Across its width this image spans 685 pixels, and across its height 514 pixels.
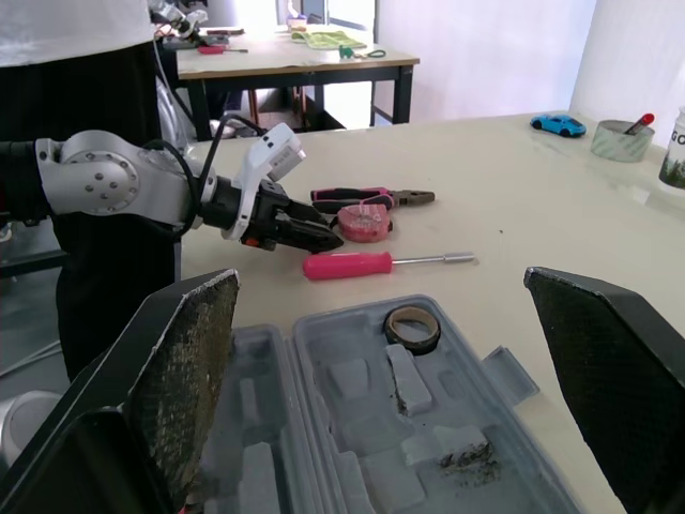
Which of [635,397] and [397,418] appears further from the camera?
[397,418]

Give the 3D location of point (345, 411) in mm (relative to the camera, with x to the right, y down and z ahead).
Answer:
(1, 96, 262)

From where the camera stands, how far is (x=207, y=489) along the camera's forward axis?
221 millimetres

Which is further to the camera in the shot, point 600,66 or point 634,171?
point 600,66

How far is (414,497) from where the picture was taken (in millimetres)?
220

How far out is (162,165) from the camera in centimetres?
34.7

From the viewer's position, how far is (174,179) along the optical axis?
0.349m

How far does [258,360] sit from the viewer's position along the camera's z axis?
0.298m

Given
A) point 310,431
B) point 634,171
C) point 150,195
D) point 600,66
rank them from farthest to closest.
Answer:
point 600,66
point 634,171
point 150,195
point 310,431

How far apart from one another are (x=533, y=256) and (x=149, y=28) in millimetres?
579

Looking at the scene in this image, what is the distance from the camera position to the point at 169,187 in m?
0.348

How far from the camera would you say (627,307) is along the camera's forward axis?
2.79 inches

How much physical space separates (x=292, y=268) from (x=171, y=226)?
11.5cm

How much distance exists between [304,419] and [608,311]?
0.700 feet

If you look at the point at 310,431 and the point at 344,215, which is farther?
the point at 344,215

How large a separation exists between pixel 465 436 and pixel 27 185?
34.3 cm

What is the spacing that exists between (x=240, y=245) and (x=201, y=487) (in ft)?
0.826

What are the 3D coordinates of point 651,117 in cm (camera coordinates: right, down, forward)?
(45.3, -20.7, 61.1)

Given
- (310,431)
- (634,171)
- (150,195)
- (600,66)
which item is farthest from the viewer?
(600,66)

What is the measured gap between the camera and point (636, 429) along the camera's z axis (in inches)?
2.55

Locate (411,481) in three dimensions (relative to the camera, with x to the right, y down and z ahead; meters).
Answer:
(0.037, 0.122, 0.227)

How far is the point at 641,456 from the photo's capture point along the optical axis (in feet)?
0.208

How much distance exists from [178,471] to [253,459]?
18.6 centimetres
